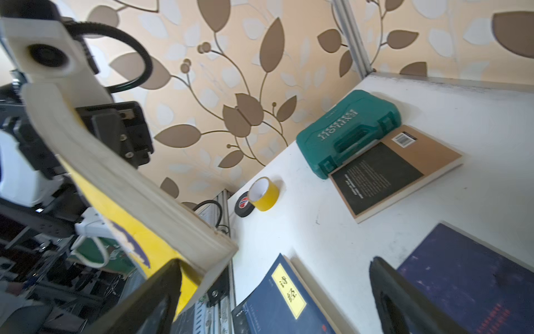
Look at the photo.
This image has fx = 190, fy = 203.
[request] What move in the gripper's own frame would carry the fingertips to the yellow label at <292, 296>?
[reply] right 3.6cm, down 26.5cm, forward 14.1cm
[request] What left-right and up-down translation of the end effector aligns it with the dark purple book at <479, 287>, leaving depth alone?
[reply] right 24.5cm, down 13.3cm
[request] Moving forward 70cm along where it's aimed, does the hand stay short of the brown book at <408, 159>? (Y/N)
[reply] N
[request] How much left-right adjustment before the fingers are lined up with the brown book at <408, 159>?
[reply] right 27.3cm
